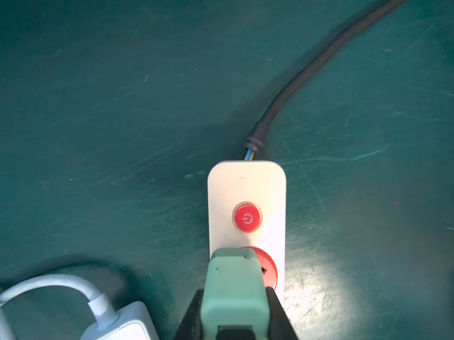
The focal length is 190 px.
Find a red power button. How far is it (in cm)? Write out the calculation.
Location: (247, 218)
Opposite edges: (247, 203), (247, 232)
Size in pixels = 232 - 203 = 29 px
True size ~ 1.6 cm
Distance from the camera = focal length * true size / size in pixels = 190 * 1.6 / 29 = 10.5 cm
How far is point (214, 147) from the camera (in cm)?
13.6
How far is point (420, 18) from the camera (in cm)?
12.8
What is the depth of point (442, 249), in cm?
14.8
